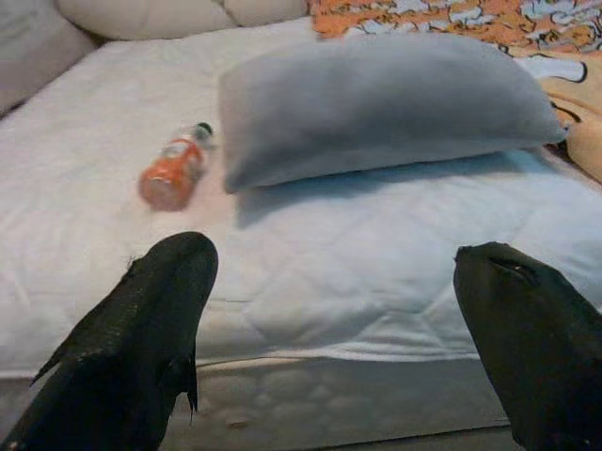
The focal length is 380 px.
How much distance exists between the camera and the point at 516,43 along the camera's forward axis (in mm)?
818

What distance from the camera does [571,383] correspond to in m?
0.061

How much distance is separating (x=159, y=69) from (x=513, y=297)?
3.360ft

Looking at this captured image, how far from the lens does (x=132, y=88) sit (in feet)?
2.778

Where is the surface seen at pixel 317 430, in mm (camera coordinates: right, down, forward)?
(19, 257, 492)

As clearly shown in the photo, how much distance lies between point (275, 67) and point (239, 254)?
0.211 m

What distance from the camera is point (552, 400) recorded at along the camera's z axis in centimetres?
6.5

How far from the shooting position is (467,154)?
1.490ft

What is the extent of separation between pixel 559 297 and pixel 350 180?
41.1 centimetres

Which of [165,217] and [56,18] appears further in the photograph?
[56,18]

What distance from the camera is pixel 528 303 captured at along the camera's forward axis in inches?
2.84

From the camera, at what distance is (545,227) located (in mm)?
406

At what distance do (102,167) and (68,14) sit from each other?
84.0 cm

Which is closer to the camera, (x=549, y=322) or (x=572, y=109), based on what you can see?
(x=549, y=322)

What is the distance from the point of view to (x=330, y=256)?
402mm

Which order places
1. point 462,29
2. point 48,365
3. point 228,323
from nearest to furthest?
point 48,365 → point 228,323 → point 462,29

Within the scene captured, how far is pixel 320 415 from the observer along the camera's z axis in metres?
0.468

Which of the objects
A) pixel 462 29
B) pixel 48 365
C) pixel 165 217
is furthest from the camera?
pixel 462 29

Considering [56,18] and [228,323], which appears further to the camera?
[56,18]

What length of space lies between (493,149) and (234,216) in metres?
0.312

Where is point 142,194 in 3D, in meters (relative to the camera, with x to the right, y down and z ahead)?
(-0.191, -0.040, 0.463)

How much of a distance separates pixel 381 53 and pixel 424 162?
14.5 cm

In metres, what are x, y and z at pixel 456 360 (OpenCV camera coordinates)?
(0.165, 0.141, 0.413)
